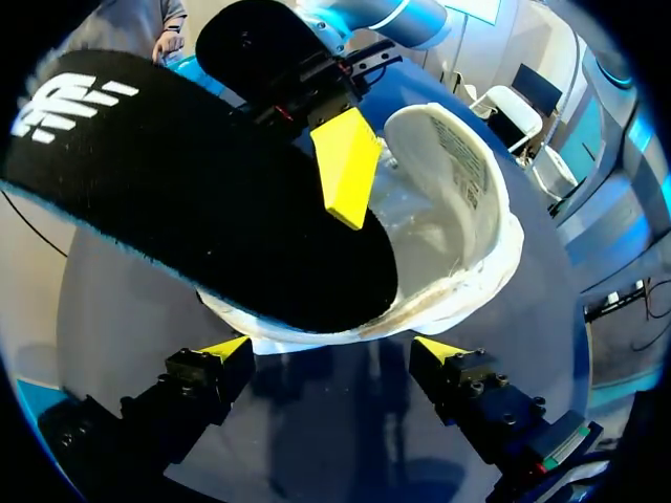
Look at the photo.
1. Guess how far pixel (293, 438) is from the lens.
approx. 0.139 m
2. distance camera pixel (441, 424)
approx. 0.142 m
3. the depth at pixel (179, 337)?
approx. 0.170 m
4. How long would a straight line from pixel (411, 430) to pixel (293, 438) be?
approx. 0.103 m
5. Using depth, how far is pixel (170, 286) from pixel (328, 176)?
approx. 0.223 m
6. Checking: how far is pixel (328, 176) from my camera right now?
approx. 0.069 m
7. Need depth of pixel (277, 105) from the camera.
approx. 0.108 m
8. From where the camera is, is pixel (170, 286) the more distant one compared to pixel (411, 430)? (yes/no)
yes
